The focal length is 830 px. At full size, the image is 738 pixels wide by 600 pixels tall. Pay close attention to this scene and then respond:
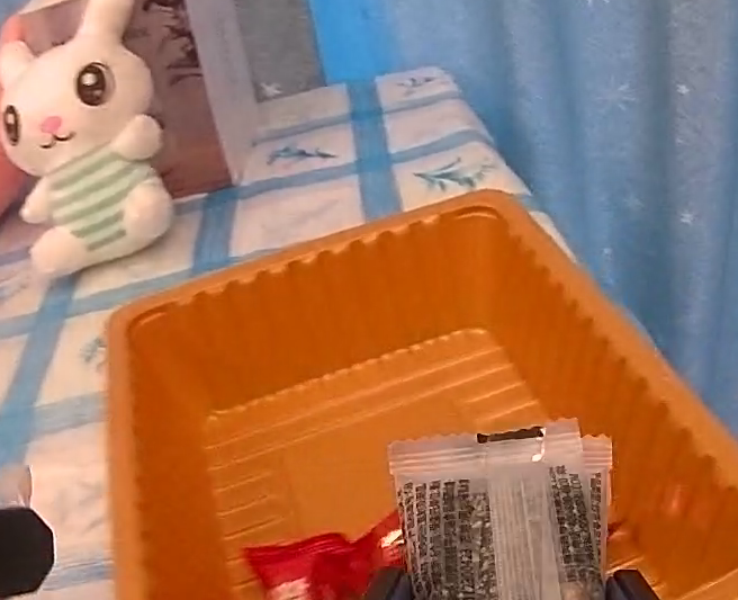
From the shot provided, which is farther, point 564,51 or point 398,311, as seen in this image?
point 564,51

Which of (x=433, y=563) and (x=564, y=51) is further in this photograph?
(x=564, y=51)

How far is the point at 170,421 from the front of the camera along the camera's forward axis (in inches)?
15.30

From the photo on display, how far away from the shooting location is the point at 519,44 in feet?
2.539

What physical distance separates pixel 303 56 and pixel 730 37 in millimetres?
409

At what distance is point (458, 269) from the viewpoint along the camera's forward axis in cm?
43.8

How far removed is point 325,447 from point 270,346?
64mm

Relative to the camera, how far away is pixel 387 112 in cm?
72.7

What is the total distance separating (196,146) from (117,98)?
96mm

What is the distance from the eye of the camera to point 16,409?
0.476 meters

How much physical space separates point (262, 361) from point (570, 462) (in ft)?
0.975

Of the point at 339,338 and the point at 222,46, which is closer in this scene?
the point at 339,338

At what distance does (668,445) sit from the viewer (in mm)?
283

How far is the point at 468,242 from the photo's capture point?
0.434 m

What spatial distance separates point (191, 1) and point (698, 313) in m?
0.624

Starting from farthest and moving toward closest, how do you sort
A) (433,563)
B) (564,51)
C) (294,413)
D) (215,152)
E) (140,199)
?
(564,51), (215,152), (140,199), (294,413), (433,563)

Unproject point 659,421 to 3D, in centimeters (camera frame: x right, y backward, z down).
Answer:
(10.4, -28.9, 4.3)

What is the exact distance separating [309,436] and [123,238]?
9.69 inches

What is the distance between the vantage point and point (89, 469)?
1.381 feet

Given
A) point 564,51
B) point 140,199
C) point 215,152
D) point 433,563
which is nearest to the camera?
point 433,563

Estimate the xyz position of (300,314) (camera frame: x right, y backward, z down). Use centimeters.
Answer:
(-3.5, -42.9, 0.7)

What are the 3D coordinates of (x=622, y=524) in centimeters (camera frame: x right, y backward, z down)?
(9.8, -31.1, 8.7)

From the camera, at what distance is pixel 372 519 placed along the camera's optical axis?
0.355 metres
